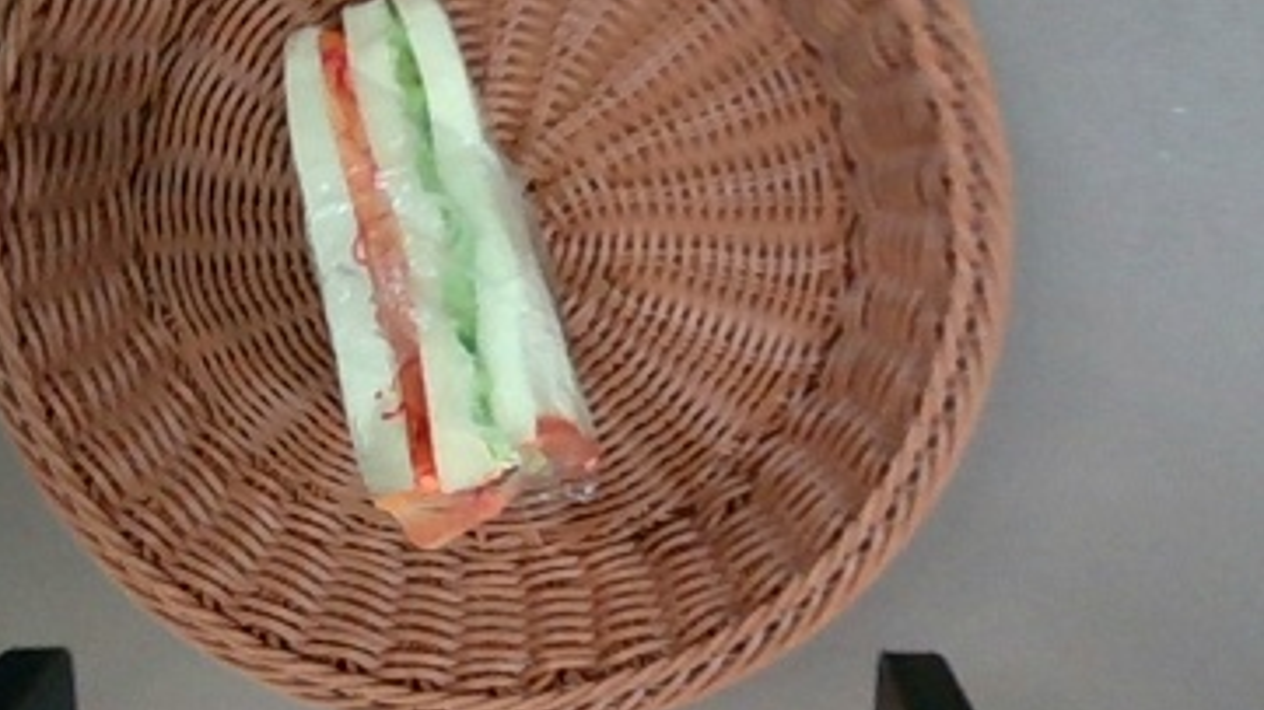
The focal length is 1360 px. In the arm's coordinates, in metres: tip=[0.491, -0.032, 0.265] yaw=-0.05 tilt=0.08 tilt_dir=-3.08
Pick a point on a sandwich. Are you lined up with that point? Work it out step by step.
Sandwich: at (456, 379)
Going straight down, the gripper lands at: (610, 266)
Error right in the picture ~ -0.030 m
Error up in the picture ~ -0.007 m
Picture right, in the arm's axes = (cos(yaw), sin(yaw)) = (cos(-0.05), sin(-0.05)) = (0.999, -0.050)
Picture up, in the arm's axes = (-sin(yaw), cos(yaw)) = (0.050, 0.999)
Move = error right * picture right + error up * picture up = -0.030 * (0.999, -0.050) + (-0.007) * (0.050, 0.999) = (-0.030, -0.005) m
New position = tip + move = (0.491, -0.032) + (-0.030, -0.005) = (0.461, -0.037) m
Distance to move = sqrt((-0.030)**2 + (-0.005)**2) = 0.030 m
Lined up (within 0.02 m)? 0.030 >= 0.02, so no
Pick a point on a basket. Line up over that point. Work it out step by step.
Basket: at (723, 47)
Going straight down, the gripper lands at: (610, 266)
Error right in the picture ~ 0.034 m
Error up in the picture ~ 0.065 m
Picture right, in the arm's axes = (cos(yaw), sin(yaw)) = (cos(-0.05), sin(-0.05)) = (0.999, -0.050)
Picture up, in the arm's axes = (-sin(yaw), cos(yaw)) = (0.050, 0.999)
Move = error right * picture right + error up * picture up = 0.034 * (0.999, -0.050) + 0.065 * (0.050, 0.999) = (0.037, 0.063) m
New position = tip + move = (0.491, -0.032) + (0.037, 0.063) = (0.528, 0.031) m
Distance to move = sqrt(0.037**2 + 0.063**2) = 0.073 m
Lined up before the move (within 0.02 m)? 0.073 >= 0.02, so no
